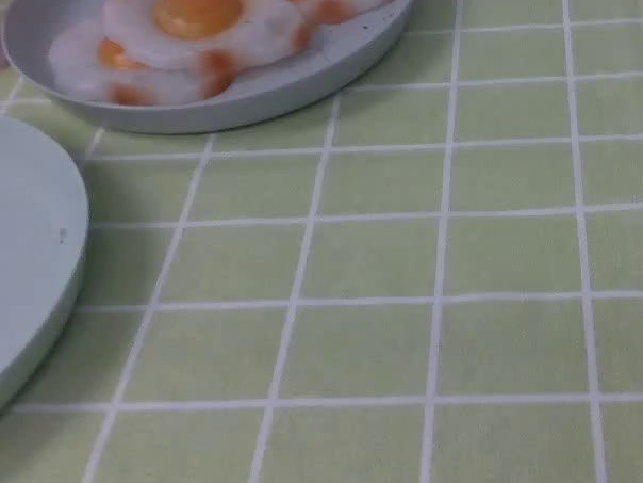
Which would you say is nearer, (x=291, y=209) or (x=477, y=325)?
(x=477, y=325)

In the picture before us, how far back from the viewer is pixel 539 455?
267mm

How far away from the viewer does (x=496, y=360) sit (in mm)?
292

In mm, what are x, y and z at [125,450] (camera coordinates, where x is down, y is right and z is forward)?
(61, -57, 297)

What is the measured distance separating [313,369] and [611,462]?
0.313 ft

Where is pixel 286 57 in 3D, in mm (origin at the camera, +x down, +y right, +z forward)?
(-80, -15, 424)

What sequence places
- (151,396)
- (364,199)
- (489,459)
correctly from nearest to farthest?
1. (489,459)
2. (151,396)
3. (364,199)

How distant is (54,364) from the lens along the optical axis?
0.326m

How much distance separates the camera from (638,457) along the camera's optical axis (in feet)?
0.854

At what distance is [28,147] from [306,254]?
4.81 inches

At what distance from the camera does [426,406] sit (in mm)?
286

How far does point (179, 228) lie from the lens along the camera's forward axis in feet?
1.188

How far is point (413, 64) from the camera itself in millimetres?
413

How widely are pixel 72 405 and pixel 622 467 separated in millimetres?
167

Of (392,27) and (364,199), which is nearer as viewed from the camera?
(364,199)

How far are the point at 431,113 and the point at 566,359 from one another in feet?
0.441

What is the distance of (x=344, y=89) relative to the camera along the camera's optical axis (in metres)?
0.408

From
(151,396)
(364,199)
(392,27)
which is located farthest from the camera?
(392,27)

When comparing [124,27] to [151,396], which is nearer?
[151,396]

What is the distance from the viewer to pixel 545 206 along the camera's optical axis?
13.22 inches

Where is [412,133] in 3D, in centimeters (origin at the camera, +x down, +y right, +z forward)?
(-4.2, 3.6, 37.8)

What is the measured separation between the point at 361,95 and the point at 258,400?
0.153 metres

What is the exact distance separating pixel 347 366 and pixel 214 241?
79mm
